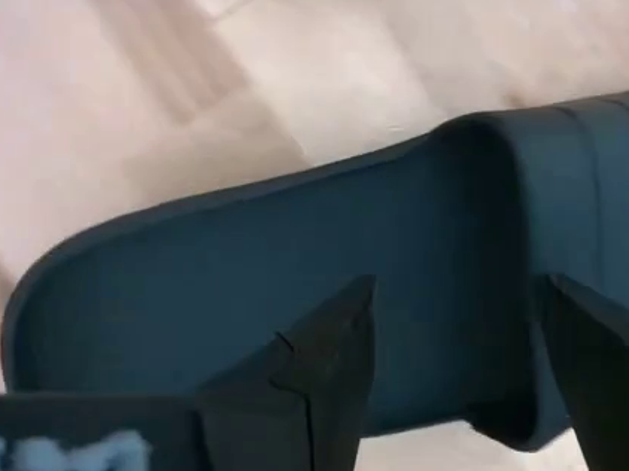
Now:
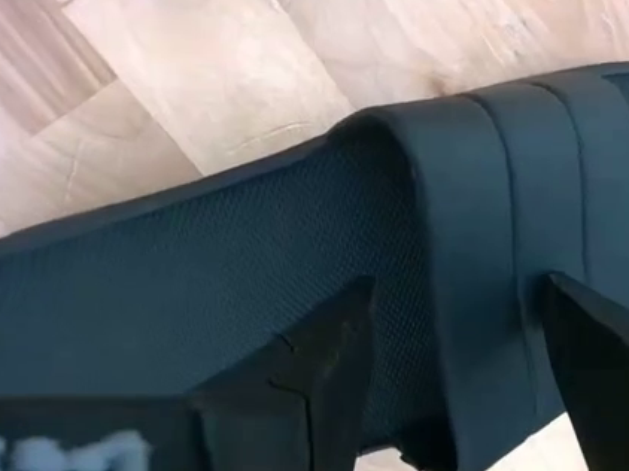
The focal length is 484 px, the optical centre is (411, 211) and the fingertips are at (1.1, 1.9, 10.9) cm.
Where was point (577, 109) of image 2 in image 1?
out of view
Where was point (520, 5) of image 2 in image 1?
[592, 32]
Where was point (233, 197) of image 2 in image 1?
[342, 185]
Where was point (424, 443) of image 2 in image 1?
[503, 412]
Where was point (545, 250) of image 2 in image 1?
[623, 250]
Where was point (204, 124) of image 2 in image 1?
[316, 123]
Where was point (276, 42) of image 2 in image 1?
[380, 58]
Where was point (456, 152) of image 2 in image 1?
[547, 152]
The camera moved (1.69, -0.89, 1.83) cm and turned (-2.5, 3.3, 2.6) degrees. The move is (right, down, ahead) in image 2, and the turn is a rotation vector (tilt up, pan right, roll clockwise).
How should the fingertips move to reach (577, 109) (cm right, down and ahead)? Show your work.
Same point in image 1: out of view, so can't triangulate
Estimated depth ≈ 11.6 cm
Right of the camera = (x - centre x) × depth / focal length = (577 - 411) × 11.6 / 484 = 4.0 cm
Down from the camera = (y - centre y) × depth / focal length = (109 - 211) × 11.6 / 484 = -2.4 cm
Offset = (right, down, depth) - fingertips = (4.0, -2.4, 11.6) - (1.1, 1.9, 10.9) = (2.9, -4.3, 0.7) cm
Would the fingertips close on that exact spot? no
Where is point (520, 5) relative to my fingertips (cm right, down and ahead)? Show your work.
Same point in image 1: (592, 32)
Lens distortion: small
Corrected for the turn = (592, 32) rotated by (2.5, -3.3, -2.6) degrees = (555, 4)
Parallax in x = 555 - 520 = 35 px
Pixels from centre = 555 - 411 = 144 px
Depth = (focal length × move right - pixels from centre × move ahead) / parallax = (484 × 1.69 - 144 × 1.83) / 35 = (817.96 - 263.52) / 35 = 554.44 / 35 = 15.8 cm
Right of the camera = (x - centre x) × depth / focal length = (520 - 411) × 15.8 / 484 = 3.6 cm
Down from the camera = (y - centre y) × depth / focal length = (5 - 211) × 15.8 / 484 = -6.7 cm
Offset = (right, down, depth) - fingertips = (3.6, -6.7, 15.8) - (1.1, 1.9, 10.9) = (2.5, -8.6, 4.9) cm
Would the fingertips close on that exact spot? no
